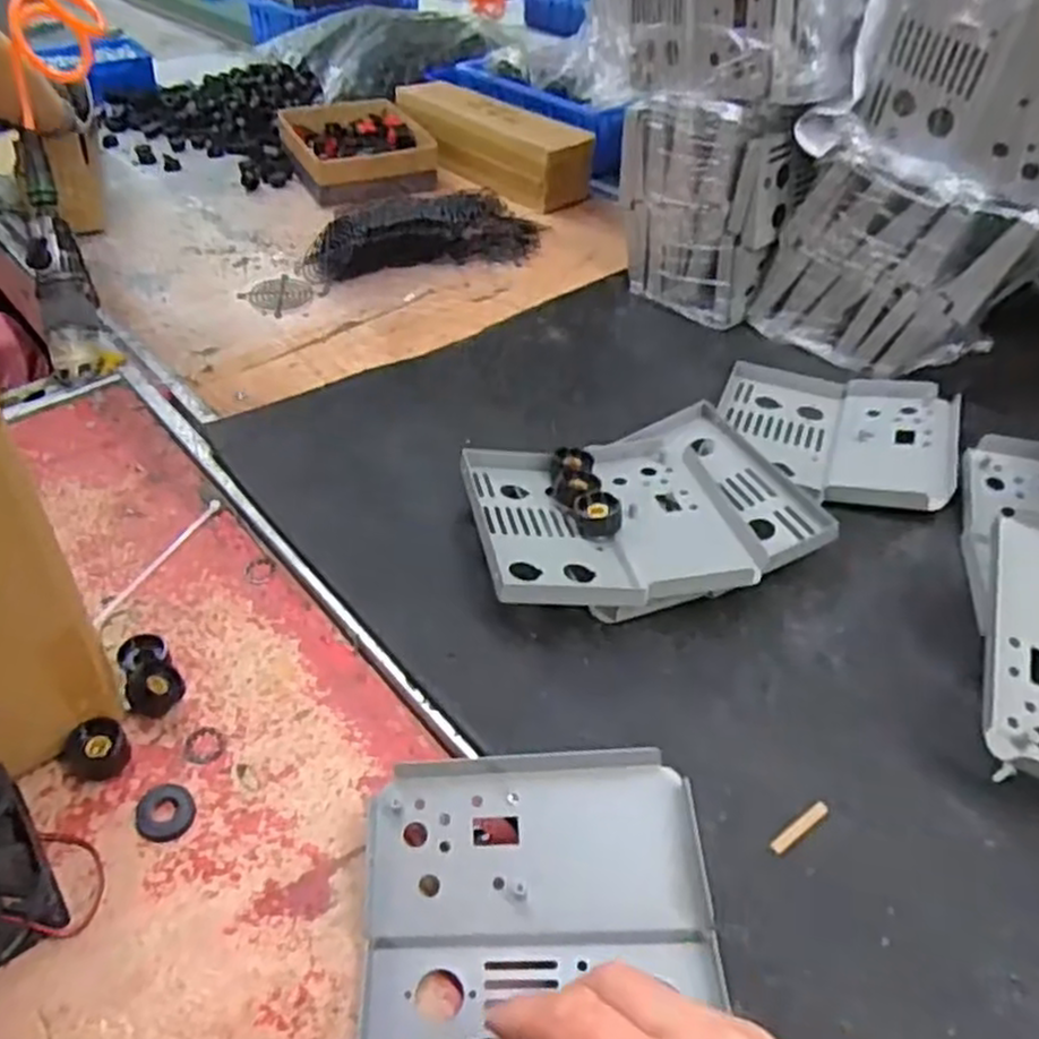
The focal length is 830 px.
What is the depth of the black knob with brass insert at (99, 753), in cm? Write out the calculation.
Opposite edges: (59, 755), (131, 755)
Real span across the view ≈ 4.0 cm
Apparent span = 131 - 59 = 72 px
Distance = focal length × real span / apparent span = 830 × 4.0 / 72 = 46.1 cm
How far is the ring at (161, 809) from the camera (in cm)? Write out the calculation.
Opposite edges: (134, 813), (195, 813)
Real span across the view ≈ 3.3 cm
Apparent span = 195 - 134 = 61 px
Distance = focal length × real span / apparent span = 830 × 3.3 / 61 = 44.9 cm
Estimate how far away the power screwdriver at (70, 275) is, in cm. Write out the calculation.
Opposite edges: (19, 135), (108, 375)
Real span across the view ≈ 22.7 cm
Apparent span = √((108 - 19)² + (375 - 135)²) = 256 px
Distance = focal length × real span / apparent span = 830 × 22.7 / 256 = 73.6 cm
